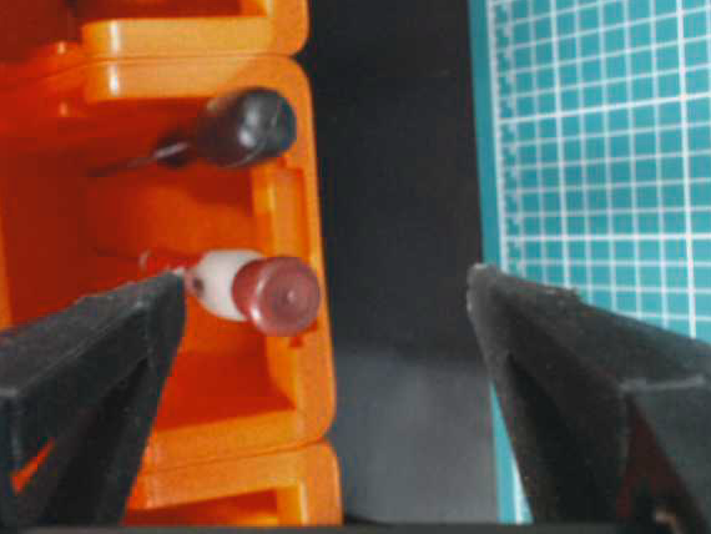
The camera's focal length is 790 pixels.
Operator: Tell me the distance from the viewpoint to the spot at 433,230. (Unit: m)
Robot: 0.376 meters or so.
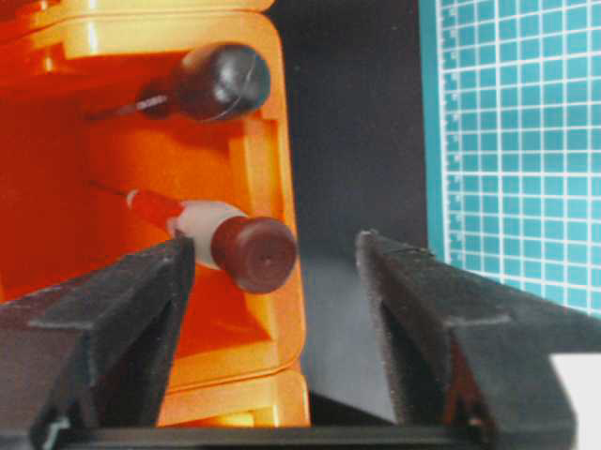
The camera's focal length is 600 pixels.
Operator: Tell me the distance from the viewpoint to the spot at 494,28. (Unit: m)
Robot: 0.272 meters or so.
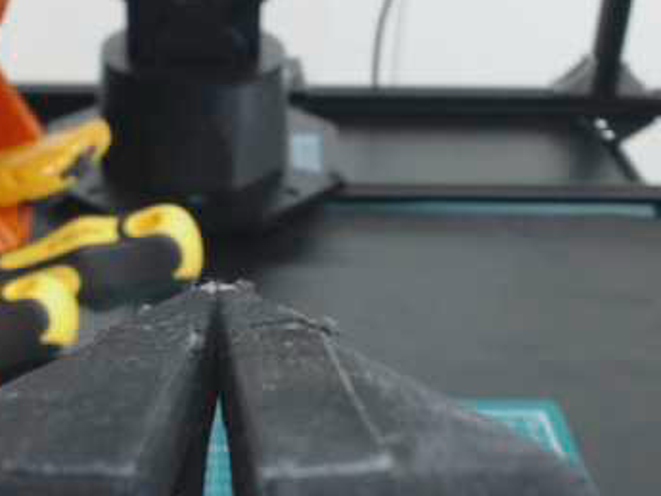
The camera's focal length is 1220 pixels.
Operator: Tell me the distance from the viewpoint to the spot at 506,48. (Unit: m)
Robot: 1.447 meters or so.
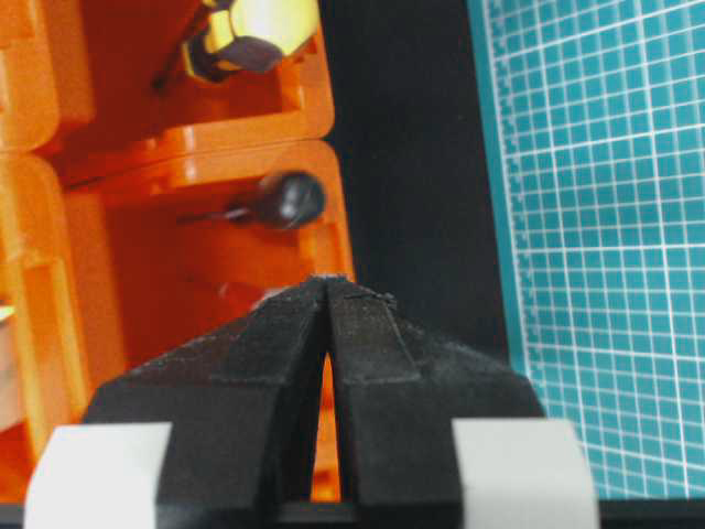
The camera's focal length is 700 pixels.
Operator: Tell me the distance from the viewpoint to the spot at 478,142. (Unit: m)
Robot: 0.381 meters or so.
